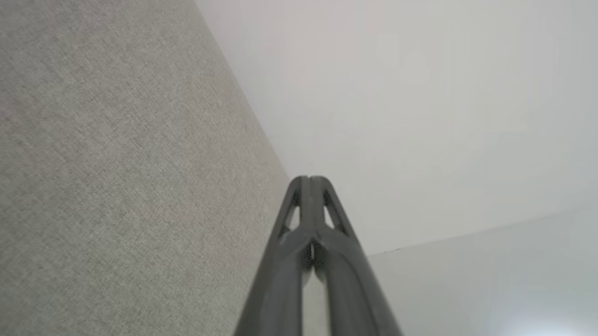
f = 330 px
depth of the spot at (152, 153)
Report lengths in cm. About 23.3cm.
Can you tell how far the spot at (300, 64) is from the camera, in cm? About 57.8cm.
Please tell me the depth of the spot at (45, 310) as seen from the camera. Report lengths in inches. About 6.1in.
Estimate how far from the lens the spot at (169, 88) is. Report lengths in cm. About 26.9cm.
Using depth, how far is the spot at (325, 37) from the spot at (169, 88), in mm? About 351mm.
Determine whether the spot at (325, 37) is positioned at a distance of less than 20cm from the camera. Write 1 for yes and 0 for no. 0
